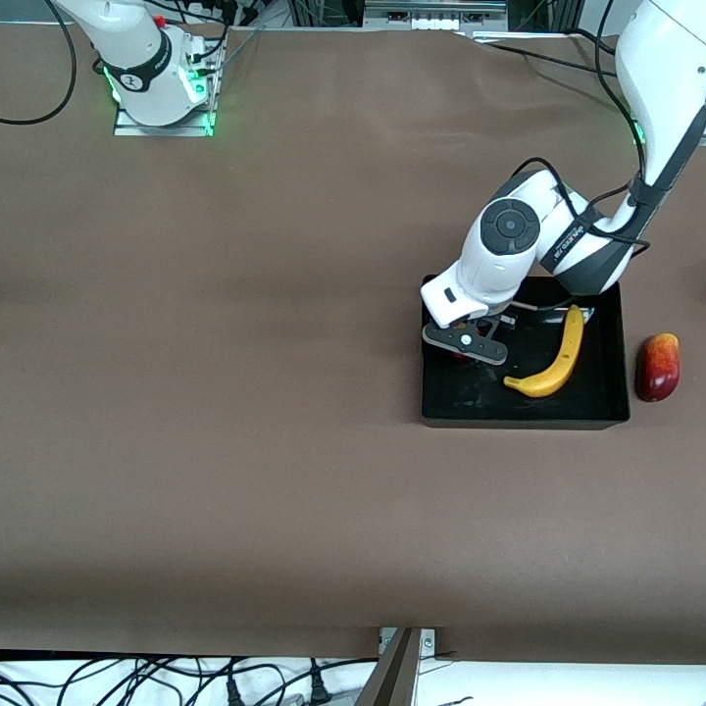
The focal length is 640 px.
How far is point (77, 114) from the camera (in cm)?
127.9
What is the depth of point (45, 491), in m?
1.038
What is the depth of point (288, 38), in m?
1.334
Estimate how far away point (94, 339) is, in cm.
112.4
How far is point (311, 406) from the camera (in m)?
1.085
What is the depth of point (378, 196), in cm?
121.7
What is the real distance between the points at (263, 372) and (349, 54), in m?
0.688
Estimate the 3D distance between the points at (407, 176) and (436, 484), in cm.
58.4
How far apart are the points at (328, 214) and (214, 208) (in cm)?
21.7
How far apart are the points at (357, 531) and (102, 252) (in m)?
0.695
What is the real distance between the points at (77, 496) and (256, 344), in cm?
37.4
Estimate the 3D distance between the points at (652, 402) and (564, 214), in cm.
44.1
